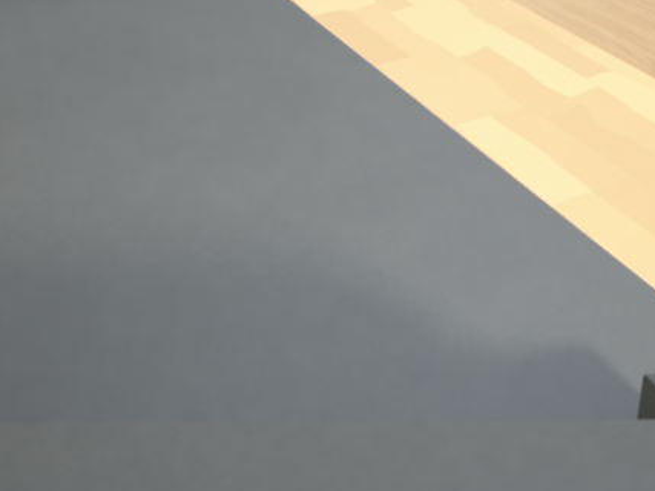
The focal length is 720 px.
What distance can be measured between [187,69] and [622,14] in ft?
7.89

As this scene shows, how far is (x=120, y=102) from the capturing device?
19.1 centimetres

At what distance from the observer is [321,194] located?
0.16 m

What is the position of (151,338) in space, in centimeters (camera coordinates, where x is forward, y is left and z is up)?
(13.0, 3.2, -1.7)

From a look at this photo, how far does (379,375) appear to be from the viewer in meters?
0.12

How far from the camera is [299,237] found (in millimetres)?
149

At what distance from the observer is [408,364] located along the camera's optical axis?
12.4cm

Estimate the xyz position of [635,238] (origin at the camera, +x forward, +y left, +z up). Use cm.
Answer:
(14.7, -6.2, 0.1)

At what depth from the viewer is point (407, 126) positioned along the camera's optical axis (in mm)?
179

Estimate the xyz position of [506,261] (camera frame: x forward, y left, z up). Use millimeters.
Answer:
(142, -35, -3)

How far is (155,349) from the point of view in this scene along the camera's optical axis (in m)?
0.13

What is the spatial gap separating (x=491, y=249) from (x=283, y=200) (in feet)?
0.15

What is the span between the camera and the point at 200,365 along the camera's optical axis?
12.5 cm

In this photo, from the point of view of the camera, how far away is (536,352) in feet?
0.41
